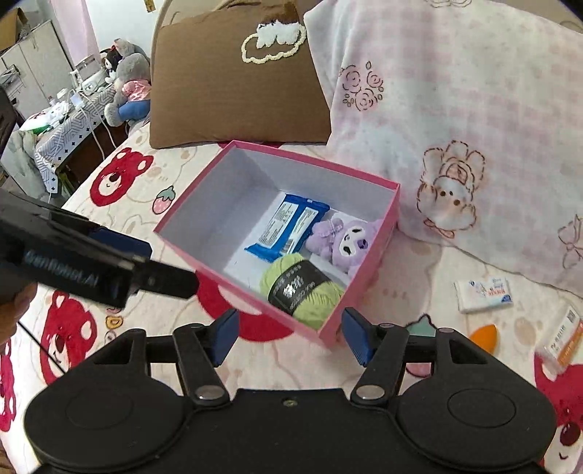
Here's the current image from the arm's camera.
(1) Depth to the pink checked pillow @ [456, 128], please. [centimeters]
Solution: Approximately 27.6 centimeters.
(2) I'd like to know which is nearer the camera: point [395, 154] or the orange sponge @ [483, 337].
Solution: Pretty sure it's the orange sponge @ [483, 337].
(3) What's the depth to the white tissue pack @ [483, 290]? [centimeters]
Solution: Depth: 29.0 centimeters.
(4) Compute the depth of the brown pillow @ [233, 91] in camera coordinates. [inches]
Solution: The camera is 19.1 inches from the brown pillow @ [233, 91].
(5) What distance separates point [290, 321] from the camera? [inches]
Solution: Point [290, 321] sits about 10.3 inches away.
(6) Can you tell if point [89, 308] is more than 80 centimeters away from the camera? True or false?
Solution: false
